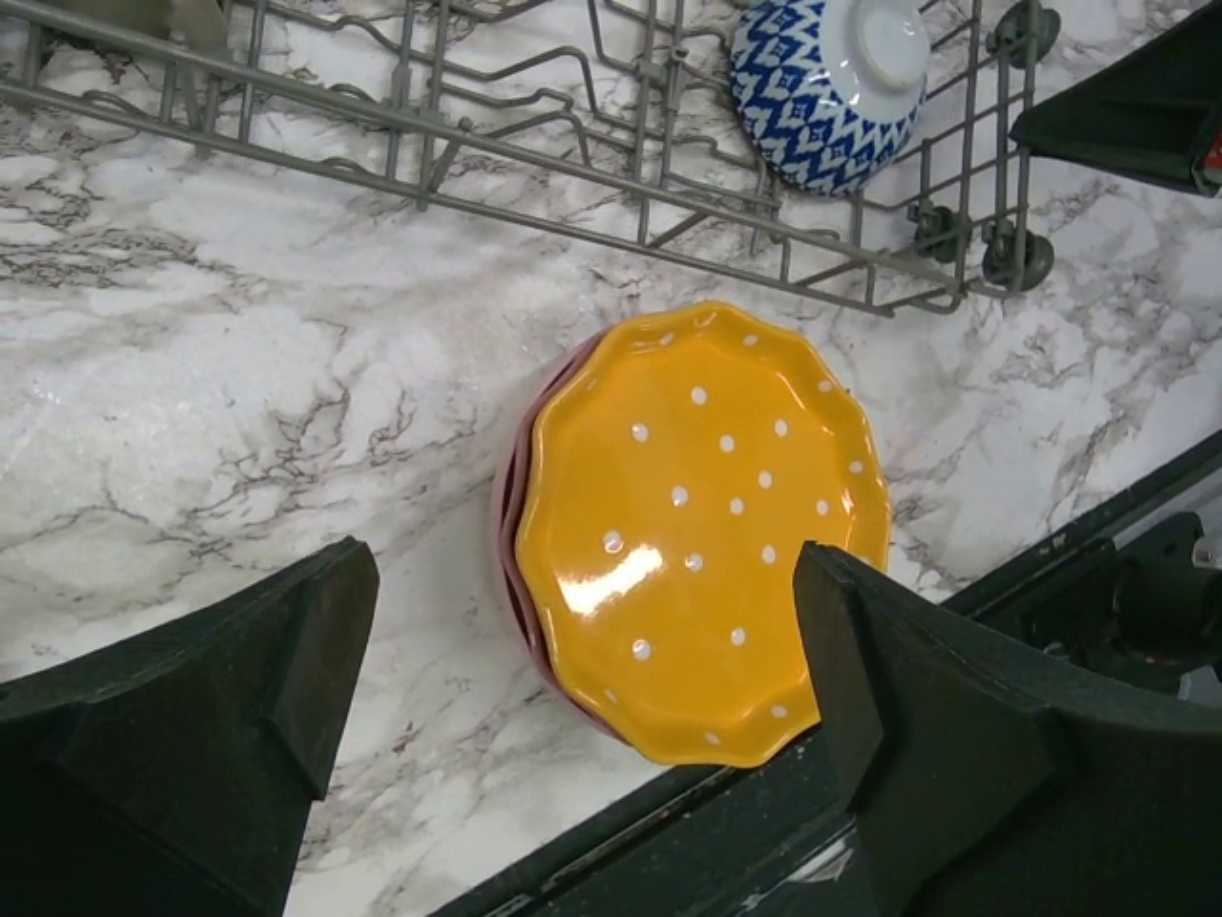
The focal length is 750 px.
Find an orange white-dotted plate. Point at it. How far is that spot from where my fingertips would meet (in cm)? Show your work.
Where the fingertips would meet: at (583, 562), depth: about 14.9 cm
Orange white-dotted plate: at (701, 449), depth: about 33.2 cm
Ahead = object depth - fingertip depth = 33.2 - 14.9 = 18.3 cm
Right of the fingertips: about 4.4 cm
Down from the fingertips: about -2.7 cm
Straight-line distance = sqrt(ahead^2 + right^2 + down^2) = sqrt(18.3^2 + 4.4^2 + (-2.7)^2) = 19.0 cm
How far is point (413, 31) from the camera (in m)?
0.331
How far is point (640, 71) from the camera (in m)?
0.376
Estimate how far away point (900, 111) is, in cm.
37.8
